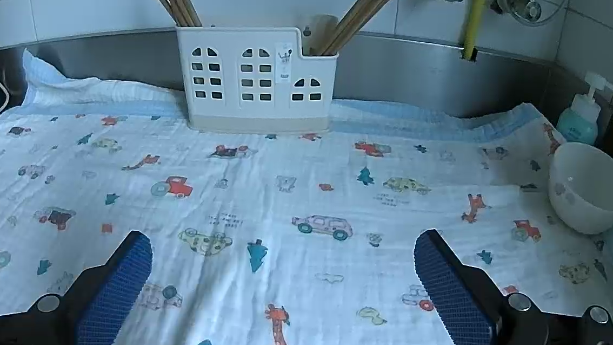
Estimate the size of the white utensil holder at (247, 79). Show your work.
Actual size ≈ 18.5 cm
Edge pixels: (184, 80), (334, 81)
Size in the image = √((334 − 184)² + (81 − 80)²) = 150 px
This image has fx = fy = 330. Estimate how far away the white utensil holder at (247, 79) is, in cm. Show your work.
Depth = focal length × actual size / size in the image = 330 × 18.5 / 150 = 40.7 cm
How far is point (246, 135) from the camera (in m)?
0.427
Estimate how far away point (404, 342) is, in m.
0.195
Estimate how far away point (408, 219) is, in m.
0.300
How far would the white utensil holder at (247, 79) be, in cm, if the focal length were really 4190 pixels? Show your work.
Depth = focal length × actual size / size in the image = 4190 × 18.5 / 150 = 516.8 cm
